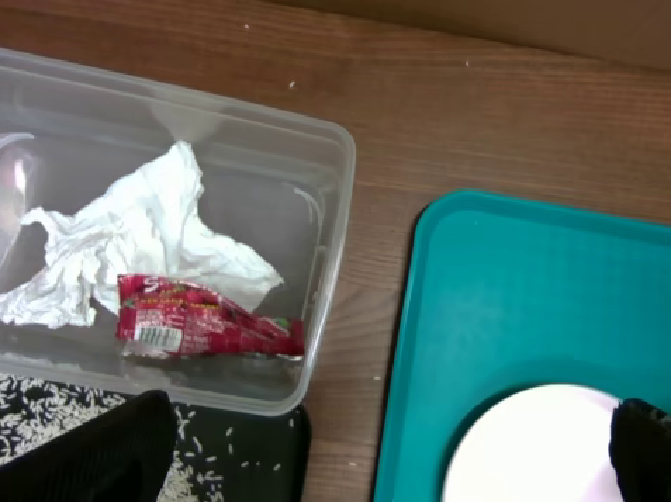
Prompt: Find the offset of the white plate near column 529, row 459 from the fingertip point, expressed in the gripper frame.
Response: Right by 10.8 cm, then down by 23.5 cm, then forward by 18.5 cm

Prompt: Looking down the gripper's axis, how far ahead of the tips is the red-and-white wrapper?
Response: 20.2 cm

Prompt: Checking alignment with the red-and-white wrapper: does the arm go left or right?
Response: Left

